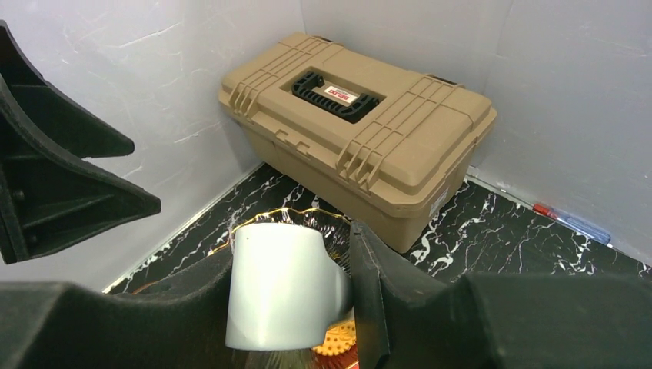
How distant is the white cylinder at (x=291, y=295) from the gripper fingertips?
5.6 centimeters
